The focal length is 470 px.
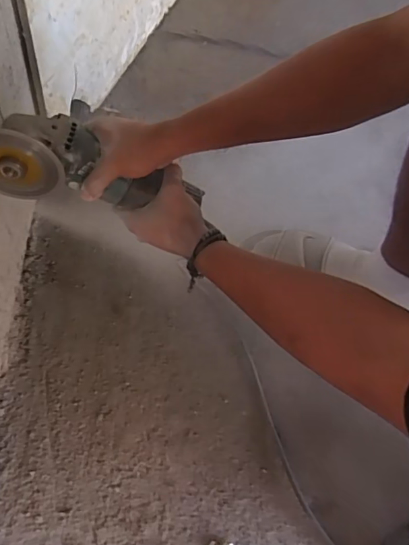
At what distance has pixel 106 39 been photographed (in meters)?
0.728

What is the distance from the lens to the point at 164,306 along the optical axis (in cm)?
65.6

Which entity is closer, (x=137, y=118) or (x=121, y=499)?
(x=121, y=499)

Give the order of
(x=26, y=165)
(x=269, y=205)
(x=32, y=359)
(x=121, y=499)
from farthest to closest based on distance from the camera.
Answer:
(x=269, y=205)
(x=32, y=359)
(x=121, y=499)
(x=26, y=165)

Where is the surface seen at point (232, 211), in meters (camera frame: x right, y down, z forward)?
(0.042, -0.099, 0.754)

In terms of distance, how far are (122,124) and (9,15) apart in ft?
0.637

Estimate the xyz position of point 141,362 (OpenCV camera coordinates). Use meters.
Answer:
(-0.084, 0.116, 0.615)

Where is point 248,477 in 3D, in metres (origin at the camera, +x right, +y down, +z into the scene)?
(0.048, 0.235, 0.570)

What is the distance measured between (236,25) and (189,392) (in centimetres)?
77.5

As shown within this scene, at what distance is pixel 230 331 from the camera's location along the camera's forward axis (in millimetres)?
651

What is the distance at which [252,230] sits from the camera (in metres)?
0.752

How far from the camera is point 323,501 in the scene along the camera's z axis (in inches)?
22.25

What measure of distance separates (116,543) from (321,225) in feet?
1.704

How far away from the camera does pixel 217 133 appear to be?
468 mm

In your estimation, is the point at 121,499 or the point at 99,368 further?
the point at 99,368

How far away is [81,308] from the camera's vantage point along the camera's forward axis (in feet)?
2.098

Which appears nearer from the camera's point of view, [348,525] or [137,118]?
[348,525]

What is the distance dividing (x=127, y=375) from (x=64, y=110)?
1.340ft

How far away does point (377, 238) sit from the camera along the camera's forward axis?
75.2 centimetres

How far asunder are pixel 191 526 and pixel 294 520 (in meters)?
0.114

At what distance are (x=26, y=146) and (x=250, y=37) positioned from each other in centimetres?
71.0

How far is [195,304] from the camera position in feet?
2.165

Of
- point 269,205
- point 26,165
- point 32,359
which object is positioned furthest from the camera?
point 269,205
